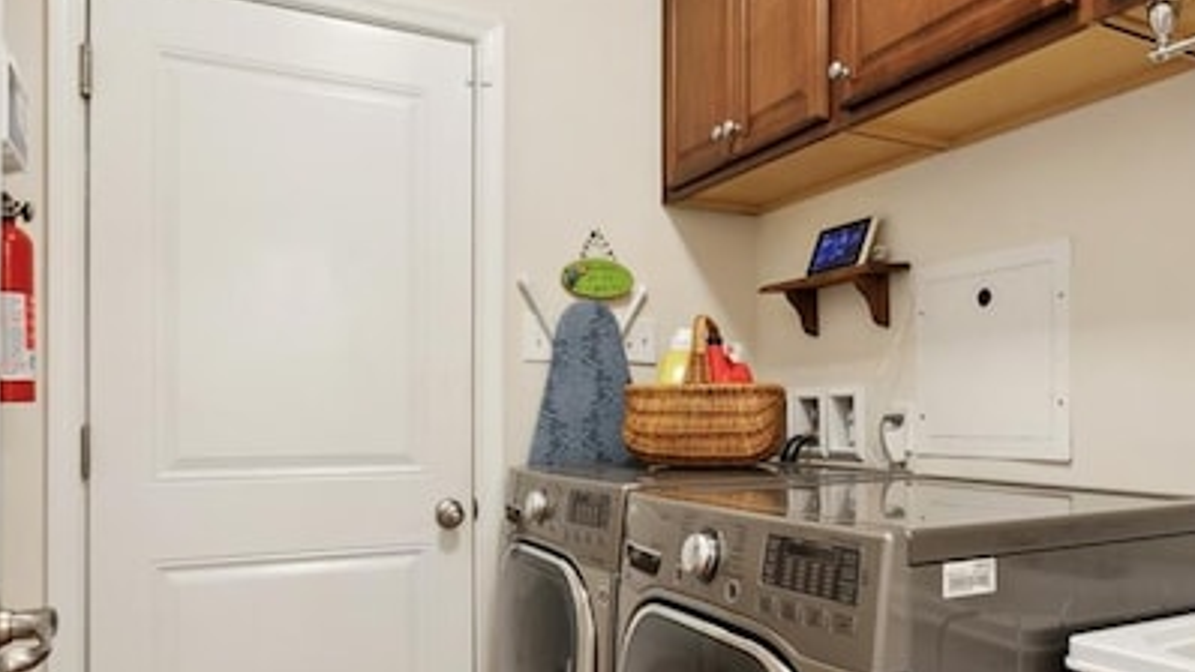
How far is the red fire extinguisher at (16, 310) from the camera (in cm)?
149.2
